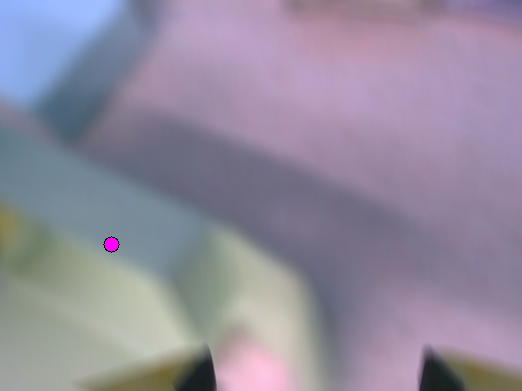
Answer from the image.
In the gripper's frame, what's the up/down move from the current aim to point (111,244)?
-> 0.2 cm up
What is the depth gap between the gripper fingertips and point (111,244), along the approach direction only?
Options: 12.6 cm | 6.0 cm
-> 6.0 cm
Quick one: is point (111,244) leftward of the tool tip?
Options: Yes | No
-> Yes
